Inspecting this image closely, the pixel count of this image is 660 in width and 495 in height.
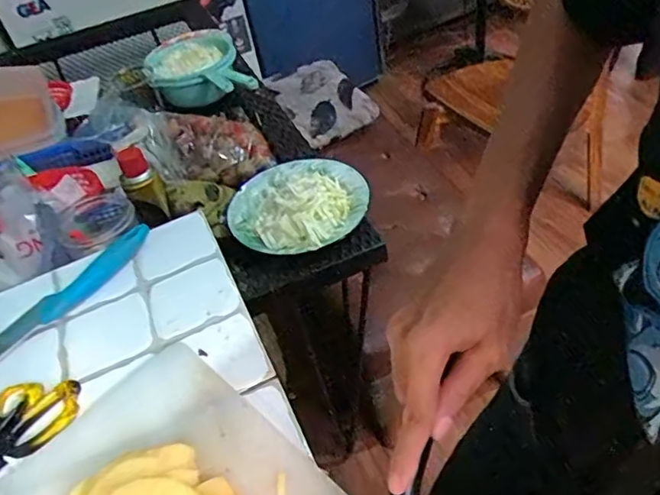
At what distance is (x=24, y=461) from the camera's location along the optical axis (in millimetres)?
427

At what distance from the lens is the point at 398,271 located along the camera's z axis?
1.163 metres

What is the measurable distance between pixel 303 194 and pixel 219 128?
218 mm

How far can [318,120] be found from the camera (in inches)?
60.82

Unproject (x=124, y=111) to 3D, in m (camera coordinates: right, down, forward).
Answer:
(-0.365, -0.240, 1.000)

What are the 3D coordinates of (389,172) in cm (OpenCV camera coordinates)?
(15.3, -19.5, 146.1)

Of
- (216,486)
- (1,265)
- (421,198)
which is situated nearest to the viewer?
(216,486)

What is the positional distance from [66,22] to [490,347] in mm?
1646

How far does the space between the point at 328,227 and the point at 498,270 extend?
47.0cm

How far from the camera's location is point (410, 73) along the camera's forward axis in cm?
256.2

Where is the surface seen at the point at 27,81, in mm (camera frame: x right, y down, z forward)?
(-501, -275, 935)

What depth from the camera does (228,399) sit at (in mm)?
447

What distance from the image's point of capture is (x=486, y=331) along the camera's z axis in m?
0.325

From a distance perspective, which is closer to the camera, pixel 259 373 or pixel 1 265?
pixel 259 373

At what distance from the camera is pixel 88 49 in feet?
4.461

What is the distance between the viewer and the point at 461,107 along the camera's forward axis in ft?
5.559

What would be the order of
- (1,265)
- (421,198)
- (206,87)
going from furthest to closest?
(421,198) > (206,87) > (1,265)

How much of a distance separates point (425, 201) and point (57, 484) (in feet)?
3.658

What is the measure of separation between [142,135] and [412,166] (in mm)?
794

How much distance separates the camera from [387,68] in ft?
8.487

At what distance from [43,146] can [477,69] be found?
1.255m

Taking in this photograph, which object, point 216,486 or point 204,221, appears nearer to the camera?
point 216,486

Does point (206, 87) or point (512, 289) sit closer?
point (512, 289)
